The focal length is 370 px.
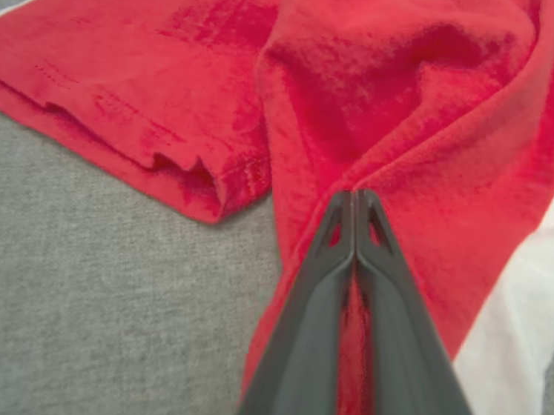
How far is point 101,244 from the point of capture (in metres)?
0.118

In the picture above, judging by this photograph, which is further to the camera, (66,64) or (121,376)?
(66,64)

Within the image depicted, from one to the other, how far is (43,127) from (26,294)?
0.200ft

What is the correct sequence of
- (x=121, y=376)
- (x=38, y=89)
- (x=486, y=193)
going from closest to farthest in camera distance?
(x=121, y=376)
(x=486, y=193)
(x=38, y=89)

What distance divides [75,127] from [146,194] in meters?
0.039

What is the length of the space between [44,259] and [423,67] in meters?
0.136

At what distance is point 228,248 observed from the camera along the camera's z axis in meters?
0.117

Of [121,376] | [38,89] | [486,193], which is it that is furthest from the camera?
[38,89]

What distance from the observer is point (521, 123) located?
121 millimetres

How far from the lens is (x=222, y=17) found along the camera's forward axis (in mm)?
164

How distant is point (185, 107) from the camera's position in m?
0.146

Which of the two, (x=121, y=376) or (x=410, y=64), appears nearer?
(x=121, y=376)

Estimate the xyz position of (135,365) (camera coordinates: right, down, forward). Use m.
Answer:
(-0.035, 0.040, 0.101)

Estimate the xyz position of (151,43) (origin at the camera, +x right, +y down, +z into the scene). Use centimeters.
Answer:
(-5.6, -7.4, 16.8)

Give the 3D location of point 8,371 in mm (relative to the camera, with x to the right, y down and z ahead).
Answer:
(-65, 40, 100)

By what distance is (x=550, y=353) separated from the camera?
0.318 feet

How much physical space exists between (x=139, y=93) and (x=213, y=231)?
0.220ft

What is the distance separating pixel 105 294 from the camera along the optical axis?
0.110 m

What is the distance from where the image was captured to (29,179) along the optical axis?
0.130m

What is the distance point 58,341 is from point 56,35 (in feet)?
0.421

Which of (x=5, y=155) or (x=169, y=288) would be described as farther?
(x=5, y=155)

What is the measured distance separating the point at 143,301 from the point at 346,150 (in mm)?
80

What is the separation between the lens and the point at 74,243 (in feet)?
0.386
